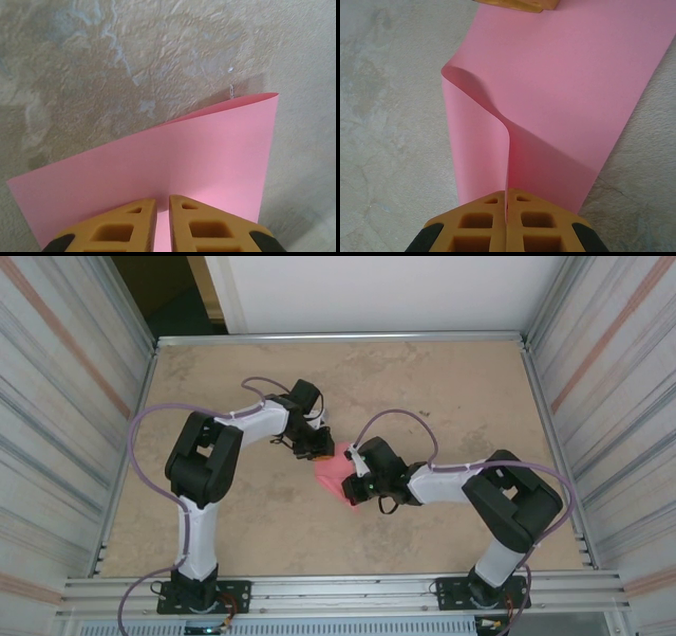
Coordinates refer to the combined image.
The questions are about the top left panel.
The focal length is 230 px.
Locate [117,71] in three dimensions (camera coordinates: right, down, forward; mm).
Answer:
(-14, -15, 65)

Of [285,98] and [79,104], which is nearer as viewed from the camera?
[79,104]

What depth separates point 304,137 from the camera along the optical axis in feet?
0.445

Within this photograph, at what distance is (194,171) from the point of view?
97 millimetres

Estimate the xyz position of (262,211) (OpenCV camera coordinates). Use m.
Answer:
(0.058, 0.052, 0.145)

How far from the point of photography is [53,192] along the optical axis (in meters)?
0.068

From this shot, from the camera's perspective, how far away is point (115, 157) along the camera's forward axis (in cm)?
7.5

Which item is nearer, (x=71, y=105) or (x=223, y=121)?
(x=71, y=105)

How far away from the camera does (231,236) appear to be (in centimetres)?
6.4

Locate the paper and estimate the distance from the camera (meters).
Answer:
(208, 152), 0.097 meters

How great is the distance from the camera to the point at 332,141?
158mm

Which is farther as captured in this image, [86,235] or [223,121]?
[223,121]

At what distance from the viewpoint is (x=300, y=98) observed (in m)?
0.118

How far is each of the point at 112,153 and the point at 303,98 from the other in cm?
10.1

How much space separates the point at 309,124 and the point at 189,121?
0.087 metres

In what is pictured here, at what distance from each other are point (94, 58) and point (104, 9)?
13 millimetres

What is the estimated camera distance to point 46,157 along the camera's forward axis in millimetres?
63
